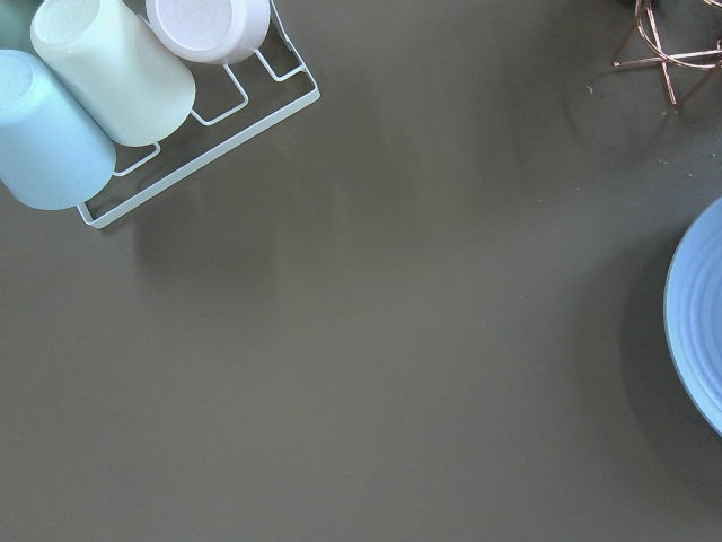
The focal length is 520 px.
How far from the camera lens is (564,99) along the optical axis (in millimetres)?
434

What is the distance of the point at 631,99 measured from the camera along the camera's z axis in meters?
0.428

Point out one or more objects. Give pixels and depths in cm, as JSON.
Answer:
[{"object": "plate", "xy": [702, 321], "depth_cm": 38.6}]

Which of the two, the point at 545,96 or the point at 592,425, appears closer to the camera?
the point at 592,425

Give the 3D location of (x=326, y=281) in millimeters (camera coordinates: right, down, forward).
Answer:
(-28, 6, 426)

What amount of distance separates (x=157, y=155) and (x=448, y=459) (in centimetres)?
35.1

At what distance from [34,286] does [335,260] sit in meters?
0.264

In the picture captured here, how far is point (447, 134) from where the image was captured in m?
0.439

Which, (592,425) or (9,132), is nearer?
(9,132)

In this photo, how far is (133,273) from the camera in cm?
44.5

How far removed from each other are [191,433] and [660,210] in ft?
1.335

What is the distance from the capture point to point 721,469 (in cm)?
36.9

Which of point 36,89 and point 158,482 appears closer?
point 36,89

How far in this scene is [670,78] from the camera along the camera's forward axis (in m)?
0.427

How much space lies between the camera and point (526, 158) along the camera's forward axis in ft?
1.402

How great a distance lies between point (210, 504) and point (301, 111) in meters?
0.329

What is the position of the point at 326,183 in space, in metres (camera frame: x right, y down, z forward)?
(-0.029, -0.076, 0.442)

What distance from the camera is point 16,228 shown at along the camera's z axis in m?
0.466
